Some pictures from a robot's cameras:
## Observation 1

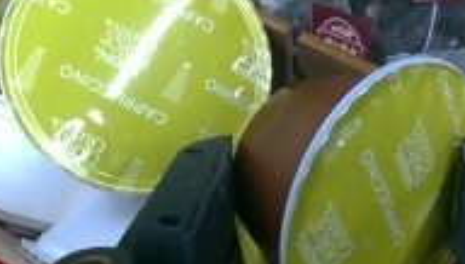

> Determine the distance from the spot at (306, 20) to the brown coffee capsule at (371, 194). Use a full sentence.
The 3D distance between the spot at (306, 20) and the brown coffee capsule at (371, 194) comes to 64 mm.
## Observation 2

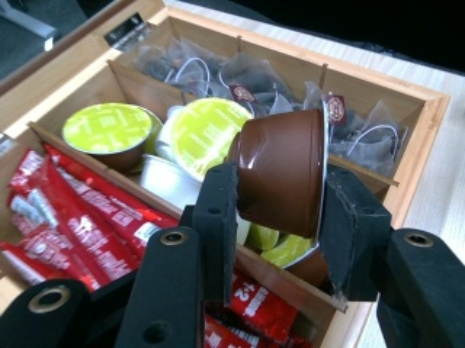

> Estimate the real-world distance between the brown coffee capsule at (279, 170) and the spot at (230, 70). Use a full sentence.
The segment joining the brown coffee capsule at (279, 170) and the spot at (230, 70) has a length of 161 mm.
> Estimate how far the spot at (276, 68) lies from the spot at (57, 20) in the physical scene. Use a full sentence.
The spot at (276, 68) lies at a distance from the spot at (57, 20) of about 1787 mm.
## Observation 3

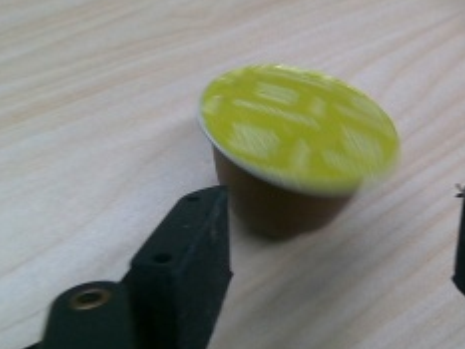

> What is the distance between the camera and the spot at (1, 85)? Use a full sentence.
The camera sees the spot at (1, 85) at a depth of 162 mm.
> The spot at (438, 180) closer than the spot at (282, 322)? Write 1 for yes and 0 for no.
0
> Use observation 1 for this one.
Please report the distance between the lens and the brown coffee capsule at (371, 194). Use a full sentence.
The estimated depth of the brown coffee capsule at (371, 194) from the camera is 82 mm.
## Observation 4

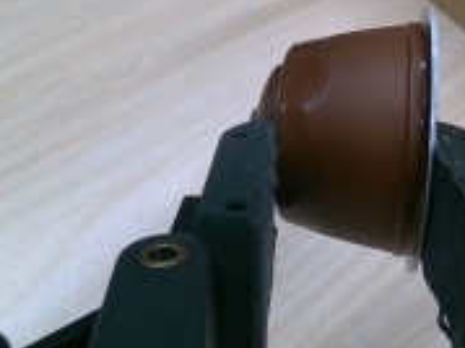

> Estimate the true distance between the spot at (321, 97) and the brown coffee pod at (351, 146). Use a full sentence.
In the real scene, the spot at (321, 97) and the brown coffee pod at (351, 146) are separated by 12 mm, point to point.
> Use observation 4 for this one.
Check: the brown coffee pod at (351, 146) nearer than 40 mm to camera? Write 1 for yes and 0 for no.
0
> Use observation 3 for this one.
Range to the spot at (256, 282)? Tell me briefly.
The spot at (256, 282) is at a depth of 127 mm.
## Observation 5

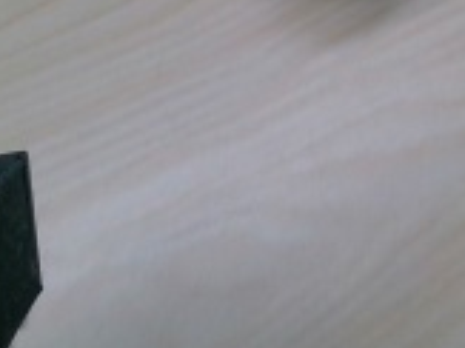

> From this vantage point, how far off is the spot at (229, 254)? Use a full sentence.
The distance from the camera to the spot at (229, 254) is 177 mm.
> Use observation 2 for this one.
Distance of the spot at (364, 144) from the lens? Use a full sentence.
The camera is separated from the spot at (364, 144) by 200 mm.
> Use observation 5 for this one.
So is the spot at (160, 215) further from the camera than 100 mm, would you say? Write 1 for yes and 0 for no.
1
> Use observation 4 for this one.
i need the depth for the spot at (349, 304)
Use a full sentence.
Judging by eye, the spot at (349, 304) is 185 mm from the camera.
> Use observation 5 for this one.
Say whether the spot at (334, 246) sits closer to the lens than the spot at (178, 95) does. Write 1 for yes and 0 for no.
1
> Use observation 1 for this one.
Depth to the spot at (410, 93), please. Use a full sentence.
The estimated depth of the spot at (410, 93) from the camera is 83 mm.
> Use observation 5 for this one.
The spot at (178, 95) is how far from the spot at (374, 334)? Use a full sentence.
Taking depth into account, the spot at (374, 334) and the spot at (178, 95) are 98 mm apart.
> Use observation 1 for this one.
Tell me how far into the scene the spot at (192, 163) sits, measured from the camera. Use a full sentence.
The camera sees the spot at (192, 163) at a depth of 84 mm.
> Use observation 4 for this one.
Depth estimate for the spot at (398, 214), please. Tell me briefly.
The scene depth at the spot at (398, 214) is 100 mm.
